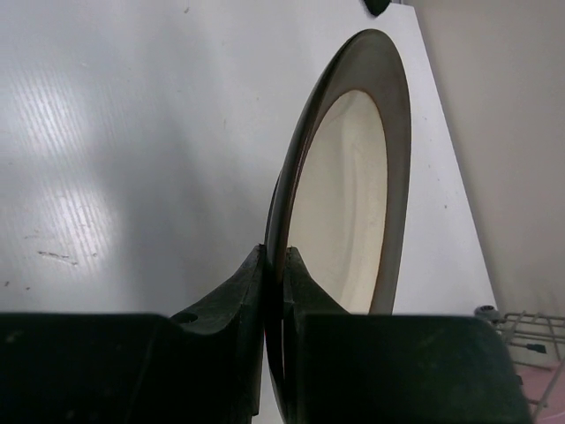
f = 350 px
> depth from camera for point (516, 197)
Point (516, 197) sits about 58.1 centimeters away.
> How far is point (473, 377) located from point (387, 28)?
65.0 centimeters
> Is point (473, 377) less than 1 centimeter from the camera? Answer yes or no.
no
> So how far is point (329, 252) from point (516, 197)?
Roughly 52.6 centimeters.
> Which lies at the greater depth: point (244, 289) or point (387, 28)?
The more distant is point (387, 28).
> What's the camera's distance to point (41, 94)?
Its depth is about 28.3 centimeters.
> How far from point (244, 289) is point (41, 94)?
Just about 29.5 centimeters.
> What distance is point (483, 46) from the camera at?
56.5 centimeters.
